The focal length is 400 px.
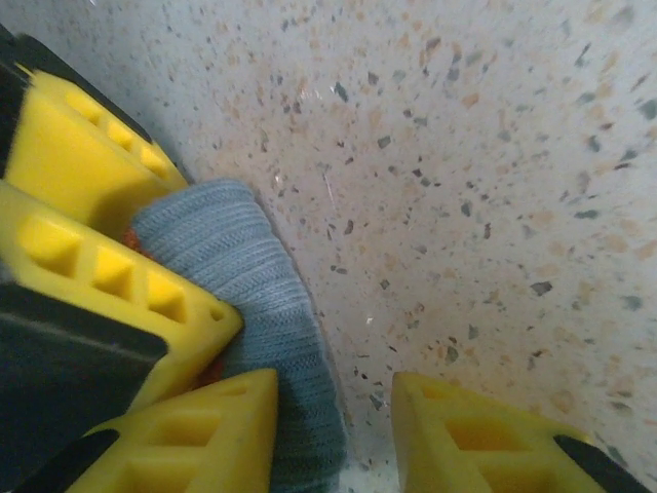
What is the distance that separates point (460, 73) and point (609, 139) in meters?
0.031

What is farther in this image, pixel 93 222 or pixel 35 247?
pixel 93 222

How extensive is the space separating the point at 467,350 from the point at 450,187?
0.119ft

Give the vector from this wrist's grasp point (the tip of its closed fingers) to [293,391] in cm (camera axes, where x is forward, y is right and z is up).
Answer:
(0.6, -1.0, -0.2)

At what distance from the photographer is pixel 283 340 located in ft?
0.332

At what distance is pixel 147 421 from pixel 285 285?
4.8 cm

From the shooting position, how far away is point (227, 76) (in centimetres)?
12.4

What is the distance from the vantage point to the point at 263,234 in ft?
0.351

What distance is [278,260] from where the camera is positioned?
0.352ft

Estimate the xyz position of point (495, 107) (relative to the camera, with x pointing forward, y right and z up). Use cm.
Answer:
(8.0, 3.4, 2.8)

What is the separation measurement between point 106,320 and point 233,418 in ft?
0.086

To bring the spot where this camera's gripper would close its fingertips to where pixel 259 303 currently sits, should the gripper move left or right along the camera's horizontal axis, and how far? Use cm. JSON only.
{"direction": "left", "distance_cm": 1.9}

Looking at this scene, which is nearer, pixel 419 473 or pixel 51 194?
pixel 419 473

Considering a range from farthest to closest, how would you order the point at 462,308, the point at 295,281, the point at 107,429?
the point at 295,281 → the point at 462,308 → the point at 107,429

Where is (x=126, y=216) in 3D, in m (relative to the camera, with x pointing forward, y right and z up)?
(0.116, -0.059, 0.009)

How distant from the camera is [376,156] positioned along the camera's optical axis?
9.7 cm

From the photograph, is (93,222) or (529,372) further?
(93,222)

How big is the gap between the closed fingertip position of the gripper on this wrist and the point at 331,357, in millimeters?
18

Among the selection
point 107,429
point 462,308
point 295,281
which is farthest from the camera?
point 295,281

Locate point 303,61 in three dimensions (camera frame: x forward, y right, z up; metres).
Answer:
(0.106, -0.007, 0.049)

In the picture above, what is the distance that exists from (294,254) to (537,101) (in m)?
0.070

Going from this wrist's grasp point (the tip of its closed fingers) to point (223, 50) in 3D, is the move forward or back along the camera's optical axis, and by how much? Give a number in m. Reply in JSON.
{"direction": "forward", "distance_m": 0.031}

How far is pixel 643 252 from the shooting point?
0.069 meters

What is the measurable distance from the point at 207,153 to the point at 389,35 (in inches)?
2.75

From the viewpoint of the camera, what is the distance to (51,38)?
0.190 meters

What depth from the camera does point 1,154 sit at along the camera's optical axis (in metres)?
0.094

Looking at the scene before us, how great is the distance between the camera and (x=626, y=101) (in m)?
0.068
